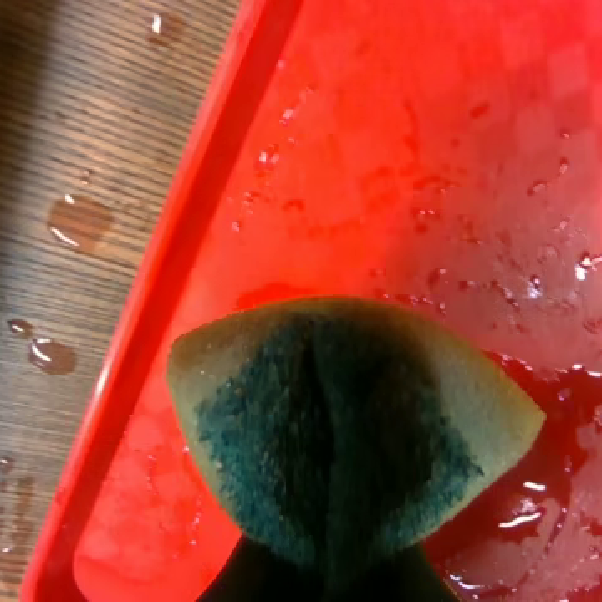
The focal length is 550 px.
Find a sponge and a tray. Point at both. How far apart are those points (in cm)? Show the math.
Sponge: pixel (357, 423), depth ≈ 7.6 cm
Tray: pixel (561, 169), depth ≈ 16.8 cm
Difference in the image plane ≈ 8.9 cm
Depth difference = 16.8 - 7.6 = 9.2 cm
Straight-line distance = √(difference in the image plane² + depth difference²) = √(8.9² + 9.2²) = 12.8 cm
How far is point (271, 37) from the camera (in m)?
0.135
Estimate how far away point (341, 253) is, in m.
0.167
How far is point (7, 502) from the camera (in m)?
0.186
